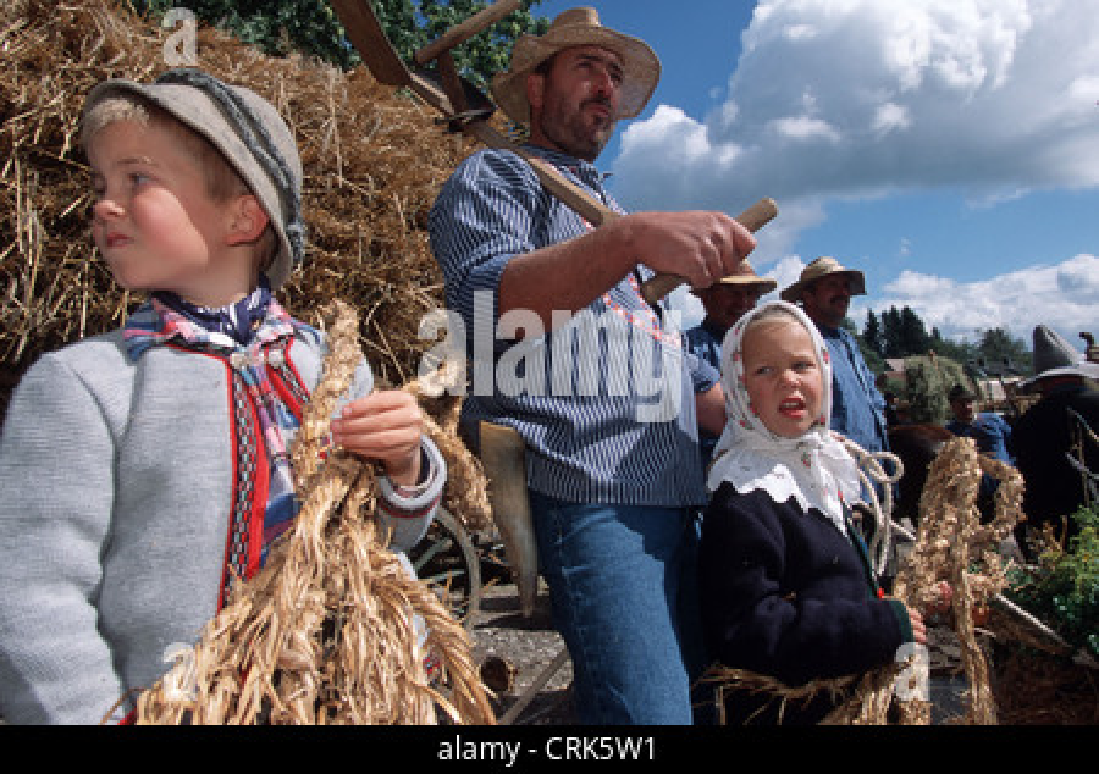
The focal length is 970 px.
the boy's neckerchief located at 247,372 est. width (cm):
18.1
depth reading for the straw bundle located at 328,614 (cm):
96.1
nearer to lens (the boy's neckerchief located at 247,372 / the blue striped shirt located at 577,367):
boy's neckerchief
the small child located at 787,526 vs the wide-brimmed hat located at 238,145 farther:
small child
